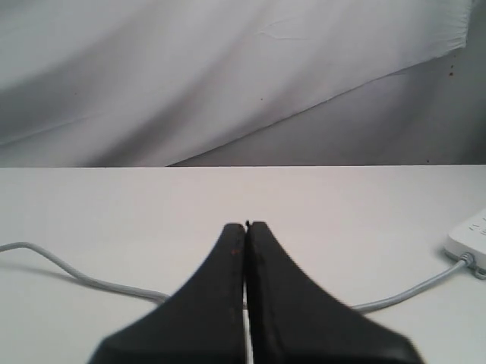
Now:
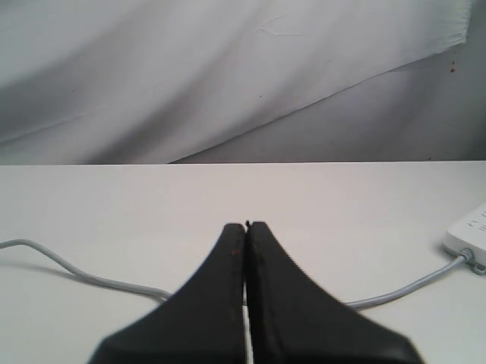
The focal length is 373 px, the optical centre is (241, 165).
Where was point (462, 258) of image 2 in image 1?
[463, 263]
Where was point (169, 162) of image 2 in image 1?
[169, 165]
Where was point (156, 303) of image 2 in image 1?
[156, 305]
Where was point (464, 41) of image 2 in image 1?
[464, 45]
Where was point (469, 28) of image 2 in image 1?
[469, 32]
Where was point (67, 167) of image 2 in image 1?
[68, 170]
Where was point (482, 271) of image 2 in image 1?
[483, 275]
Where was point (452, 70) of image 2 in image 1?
[450, 74]
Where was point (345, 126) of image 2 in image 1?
[346, 129]
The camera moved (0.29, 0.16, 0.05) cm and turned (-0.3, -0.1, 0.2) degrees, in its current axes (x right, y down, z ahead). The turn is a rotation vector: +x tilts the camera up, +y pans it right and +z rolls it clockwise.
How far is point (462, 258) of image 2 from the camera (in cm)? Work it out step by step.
Match in image 1: (463, 263)
Lens distortion: small
Without the rotation = (463, 263) rotated by (0.3, 0.1, -0.2) degrees = (464, 260)
Disparity in x = 464 - 462 = 2 px, too small to triangulate
Estimated depth ≈ 45.7 cm
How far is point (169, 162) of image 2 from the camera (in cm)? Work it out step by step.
Match in image 1: (169, 165)
Lens distortion: small
Without the rotation = (169, 165) rotated by (0.3, 0.1, -0.2) degrees = (170, 163)
Disparity in x = 170 - 169 = 1 px, too small to triangulate
Estimated depth ≈ 94.5 cm
